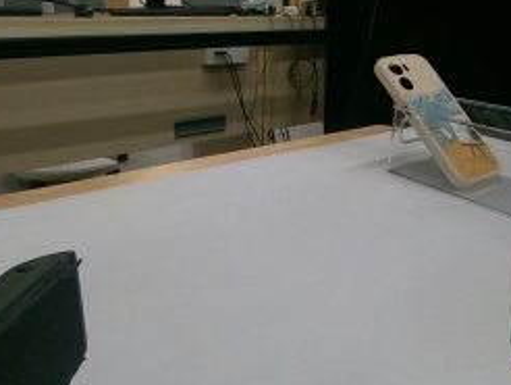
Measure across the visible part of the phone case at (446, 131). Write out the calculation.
True size ≈ 16.7 cm
Edges: (395, 57), (481, 181)
Apparent size = √((481 - 395)² + (181 - 57)²) = 151 px
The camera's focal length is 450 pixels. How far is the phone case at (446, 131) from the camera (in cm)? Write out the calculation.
Depth = focal length × true size / apparent size = 450 × 16.7 / 151 = 49.8 cm
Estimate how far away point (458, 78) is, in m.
1.17
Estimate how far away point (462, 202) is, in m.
0.43
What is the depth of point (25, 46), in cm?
98.9
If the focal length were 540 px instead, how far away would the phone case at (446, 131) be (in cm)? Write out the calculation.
Depth = focal length × true size / apparent size = 540 × 16.7 / 151 = 59.7 cm
